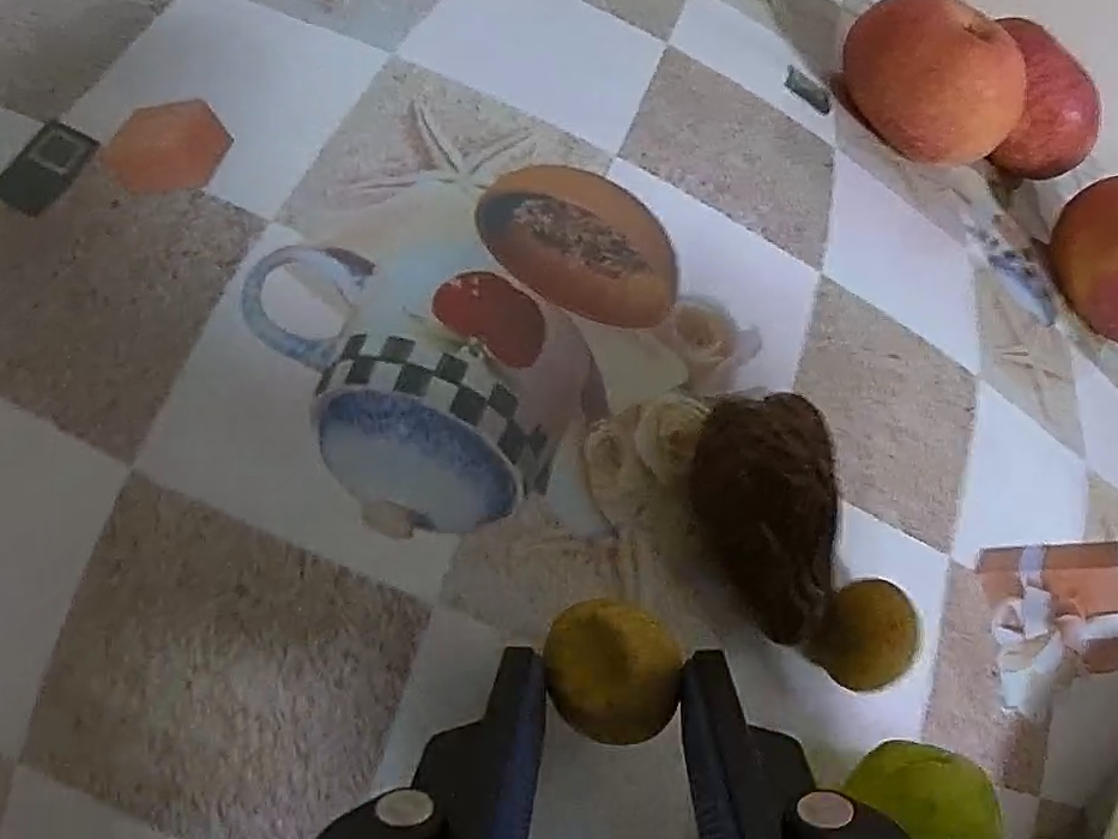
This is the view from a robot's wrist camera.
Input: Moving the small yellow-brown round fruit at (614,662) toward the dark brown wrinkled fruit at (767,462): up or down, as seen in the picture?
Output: up
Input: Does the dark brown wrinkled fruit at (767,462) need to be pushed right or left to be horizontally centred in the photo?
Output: left
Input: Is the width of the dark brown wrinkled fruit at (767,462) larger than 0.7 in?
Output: yes
